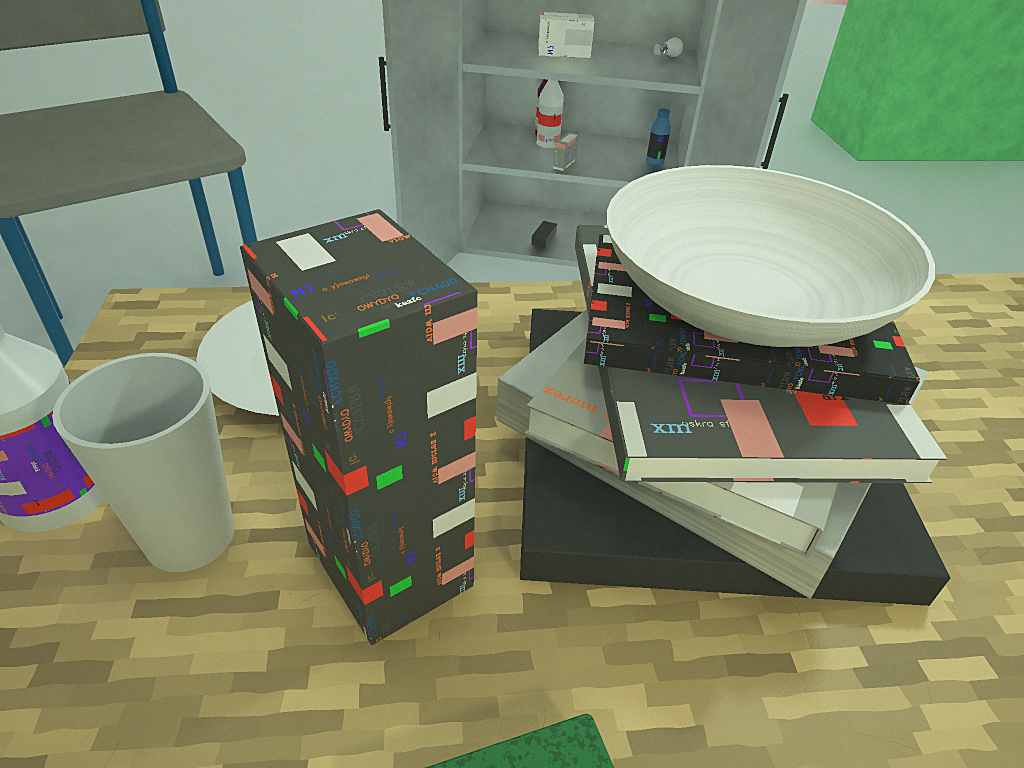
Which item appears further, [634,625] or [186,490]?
[634,625]

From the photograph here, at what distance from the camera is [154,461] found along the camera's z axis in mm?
341

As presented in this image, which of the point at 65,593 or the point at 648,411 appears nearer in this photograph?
the point at 648,411

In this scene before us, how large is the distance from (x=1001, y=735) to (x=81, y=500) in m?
0.523

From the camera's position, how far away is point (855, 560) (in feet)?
1.306

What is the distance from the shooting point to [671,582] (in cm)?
40.7

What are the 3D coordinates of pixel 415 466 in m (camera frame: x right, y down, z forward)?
(-0.043, 0.037, 0.315)

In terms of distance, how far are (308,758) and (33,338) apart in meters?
1.630

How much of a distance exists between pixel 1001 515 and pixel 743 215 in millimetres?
261

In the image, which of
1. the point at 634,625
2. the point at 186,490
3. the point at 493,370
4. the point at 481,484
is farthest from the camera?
the point at 493,370

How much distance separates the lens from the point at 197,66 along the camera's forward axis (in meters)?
3.091

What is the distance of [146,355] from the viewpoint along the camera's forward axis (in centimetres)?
37.8

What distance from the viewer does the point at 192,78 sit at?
9.743 feet

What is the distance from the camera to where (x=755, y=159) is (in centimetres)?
141.7

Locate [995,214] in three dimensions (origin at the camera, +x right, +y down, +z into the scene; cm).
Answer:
(157.6, -55.2, 230.4)

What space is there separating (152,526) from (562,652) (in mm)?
228

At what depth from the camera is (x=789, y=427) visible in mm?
364
